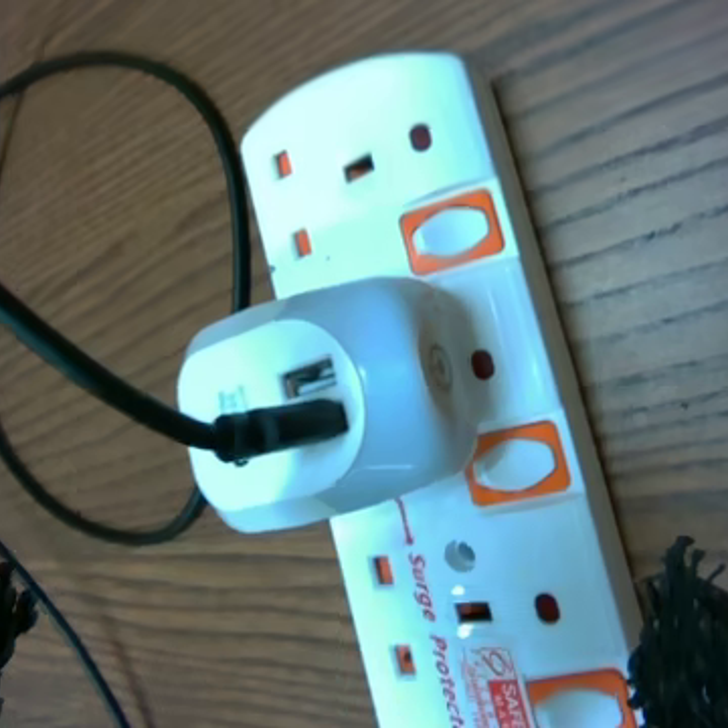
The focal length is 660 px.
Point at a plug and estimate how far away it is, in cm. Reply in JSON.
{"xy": [354, 344], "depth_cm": 12.7}
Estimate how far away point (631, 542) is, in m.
0.15
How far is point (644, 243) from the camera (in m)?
0.15
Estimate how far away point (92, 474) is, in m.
0.27
